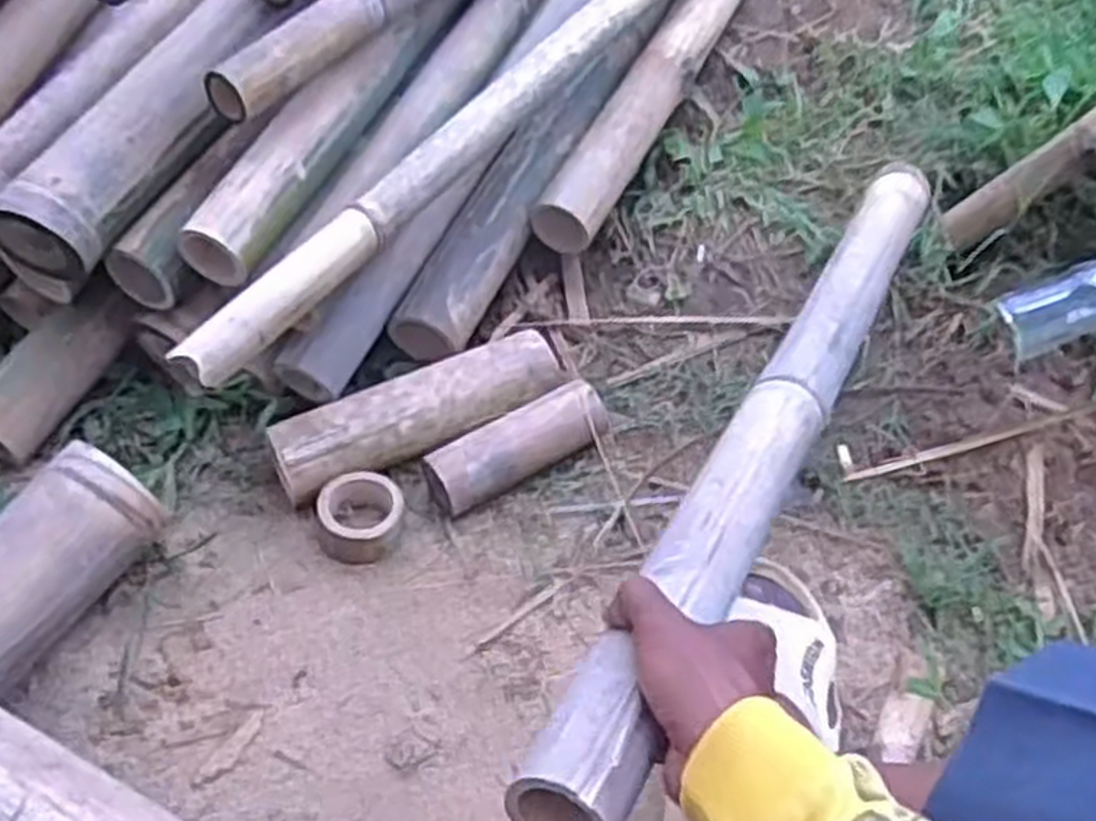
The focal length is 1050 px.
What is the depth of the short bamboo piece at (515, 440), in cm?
83.7
